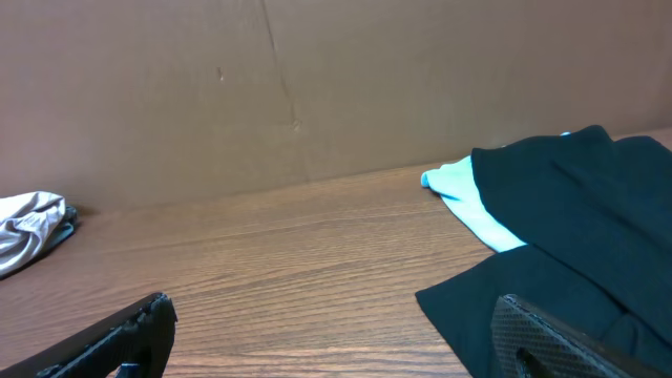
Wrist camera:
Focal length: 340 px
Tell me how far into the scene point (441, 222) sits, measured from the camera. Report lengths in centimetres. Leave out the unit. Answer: 44.0
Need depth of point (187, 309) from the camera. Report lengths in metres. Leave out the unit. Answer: 0.390
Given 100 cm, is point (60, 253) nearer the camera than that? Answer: Yep.
